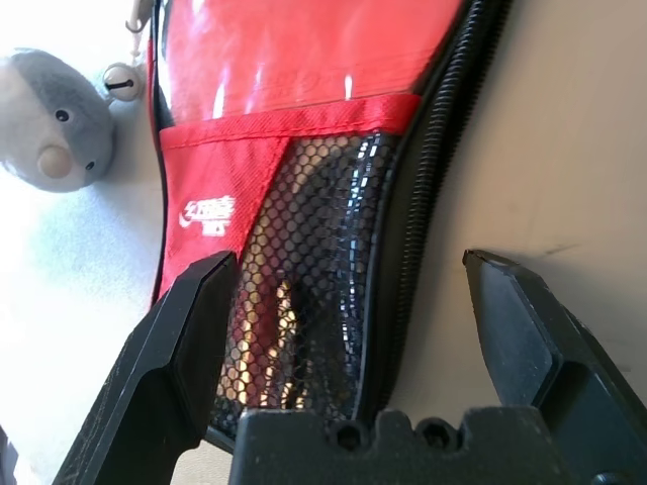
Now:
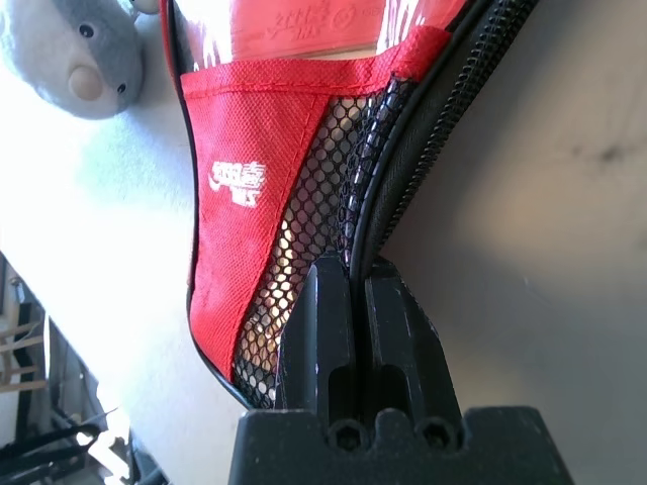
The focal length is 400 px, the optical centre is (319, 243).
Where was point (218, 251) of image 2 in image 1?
hidden
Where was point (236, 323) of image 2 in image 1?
hidden
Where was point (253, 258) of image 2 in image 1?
hidden
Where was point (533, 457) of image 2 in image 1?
on the gripper
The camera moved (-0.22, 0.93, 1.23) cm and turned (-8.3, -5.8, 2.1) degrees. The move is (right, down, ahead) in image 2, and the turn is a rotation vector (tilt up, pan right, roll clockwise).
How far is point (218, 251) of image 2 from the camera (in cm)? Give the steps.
Same point in image 1: hidden, so can't triangulate
Estimated depth ≈ 15.1 cm
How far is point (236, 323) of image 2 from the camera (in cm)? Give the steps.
Same point in image 1: hidden, so can't triangulate
Estimated depth ≈ 14.5 cm
